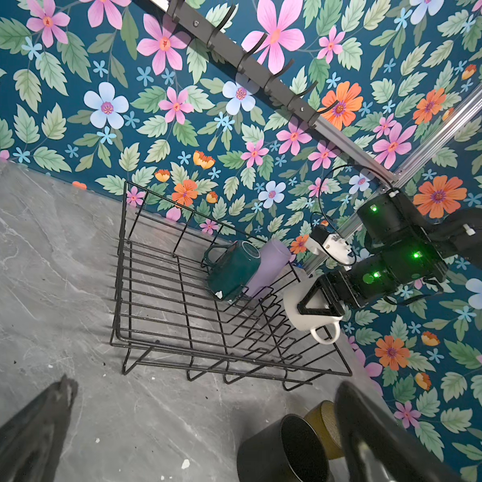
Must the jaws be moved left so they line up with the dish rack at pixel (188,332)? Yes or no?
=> Yes
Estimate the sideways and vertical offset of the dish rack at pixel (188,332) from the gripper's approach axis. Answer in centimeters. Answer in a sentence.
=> The sideways and vertical offset from the gripper's axis to the dish rack at pixel (188,332) is 2.4 centimetres to the left and 28.1 centimetres down.
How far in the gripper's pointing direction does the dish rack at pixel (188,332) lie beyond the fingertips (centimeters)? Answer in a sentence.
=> Projected onto the approach axis, the distance from the fingertips to the dish rack at pixel (188,332) comes to 32.6 centimetres.
